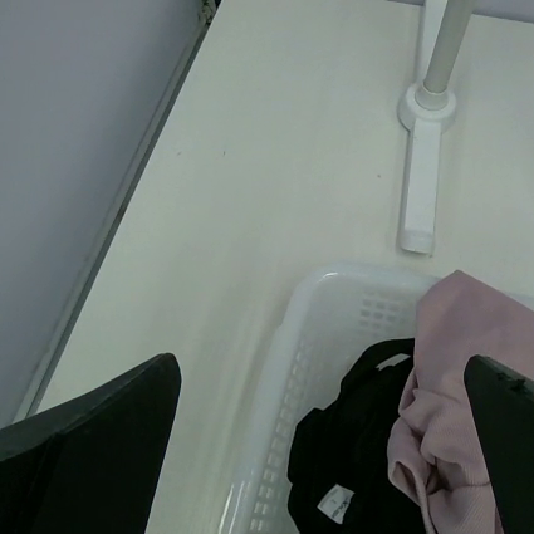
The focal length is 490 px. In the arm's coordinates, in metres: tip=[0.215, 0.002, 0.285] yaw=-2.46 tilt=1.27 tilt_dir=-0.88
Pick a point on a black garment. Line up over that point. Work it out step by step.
Black garment: pixel (351, 440)
Where the gripper would land: (329, 451)
Error right in the picture ≈ 0.015 m
Error up in the picture ≈ 0.006 m
Picture right, in the arm's axes = (cos(yaw), sin(yaw)) = (cos(-2.46), sin(-2.46)) = (-0.777, -0.630)
Picture up, in the arm's axes = (-sin(yaw), cos(yaw)) = (0.630, -0.777)
Move = error right · picture right + error up · picture up = 0.015 · (-0.777, -0.630) + 0.006 · (0.630, -0.777) = (-0.008, -0.014) m
Target = tip + move = (0.215, 0.002) + (-0.008, -0.014) = (0.207, -0.012) m
Distance to move = √((-0.008)² + (-0.014)²) = 0.016 m
Lined up already (within 0.02 m)? 0.016 < 0.02, so yes
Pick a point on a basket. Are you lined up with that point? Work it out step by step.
Basket: pixel (295, 327)
Where the gripper would land: (329, 451)
Error right in the picture ≈ -0.024 m
Error up in the picture ≈ 0.081 m
Picture right, in the arm's axes = (cos(yaw), sin(yaw)) = (cos(-2.46), sin(-2.46)) = (-0.777, -0.630)
Picture up, in the arm's axes = (-sin(yaw), cos(yaw)) = (0.630, -0.777)
Move = error right · picture right + error up · picture up = -0.024 · (-0.777, -0.630) + 0.081 · (0.630, -0.777) = (0.070, -0.048) m
Target = tip + move = (0.215, 0.002) + (0.070, -0.048) = (0.285, -0.046) m
Distance to move = √(0.070² + (-0.048)²) = 0.085 m
Lined up (within 0.02 m)? 0.085 ≥ 0.02, so no
